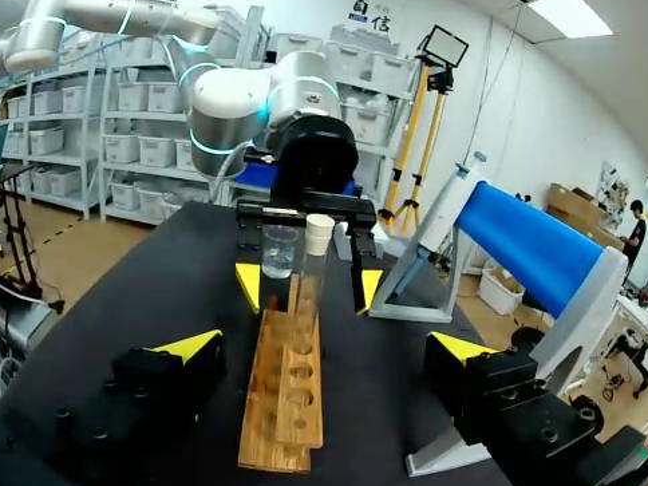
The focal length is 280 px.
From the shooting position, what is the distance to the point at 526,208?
0.761 ft

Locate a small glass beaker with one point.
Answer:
(279,249)

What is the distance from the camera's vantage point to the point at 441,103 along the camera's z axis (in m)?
1.790

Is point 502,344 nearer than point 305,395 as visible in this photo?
No

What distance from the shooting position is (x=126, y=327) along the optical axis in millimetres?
312

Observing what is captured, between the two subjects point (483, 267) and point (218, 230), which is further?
point (483, 267)

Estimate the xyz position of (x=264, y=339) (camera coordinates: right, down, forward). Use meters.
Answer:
(-0.078, 0.126, 0.349)

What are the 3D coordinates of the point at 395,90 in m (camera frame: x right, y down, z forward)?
(0.472, -1.007, 1.632)

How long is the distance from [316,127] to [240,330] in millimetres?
294

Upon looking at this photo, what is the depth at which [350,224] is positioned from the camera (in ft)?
0.912

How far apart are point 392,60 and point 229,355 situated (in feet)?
6.246

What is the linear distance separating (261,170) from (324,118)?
1.636m

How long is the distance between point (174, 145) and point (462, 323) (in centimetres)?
213.7

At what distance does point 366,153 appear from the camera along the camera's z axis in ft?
7.584

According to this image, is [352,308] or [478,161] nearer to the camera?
[478,161]

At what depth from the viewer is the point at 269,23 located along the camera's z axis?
1821 mm

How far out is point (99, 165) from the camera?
5.702 ft

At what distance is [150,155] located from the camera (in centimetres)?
177.3
